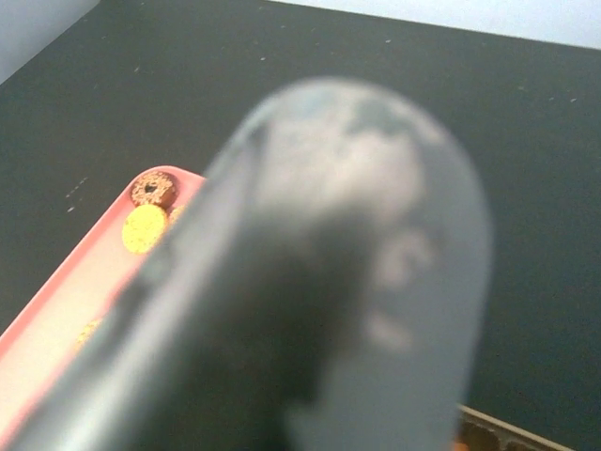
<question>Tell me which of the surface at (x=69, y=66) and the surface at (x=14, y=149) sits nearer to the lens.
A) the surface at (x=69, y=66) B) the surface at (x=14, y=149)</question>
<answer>B) the surface at (x=14, y=149)</answer>
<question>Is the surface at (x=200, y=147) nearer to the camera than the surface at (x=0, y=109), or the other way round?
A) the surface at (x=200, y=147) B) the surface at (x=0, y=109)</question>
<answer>A) the surface at (x=200, y=147)</answer>
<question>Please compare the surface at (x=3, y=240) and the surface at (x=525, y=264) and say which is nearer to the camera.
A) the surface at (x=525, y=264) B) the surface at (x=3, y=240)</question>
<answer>A) the surface at (x=525, y=264)</answer>
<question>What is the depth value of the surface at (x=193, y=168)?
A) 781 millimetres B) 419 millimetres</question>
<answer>B) 419 millimetres</answer>
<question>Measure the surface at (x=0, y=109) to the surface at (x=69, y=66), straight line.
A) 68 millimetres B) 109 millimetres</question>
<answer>B) 109 millimetres</answer>
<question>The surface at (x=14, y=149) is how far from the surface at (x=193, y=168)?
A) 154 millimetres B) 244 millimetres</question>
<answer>B) 244 millimetres</answer>
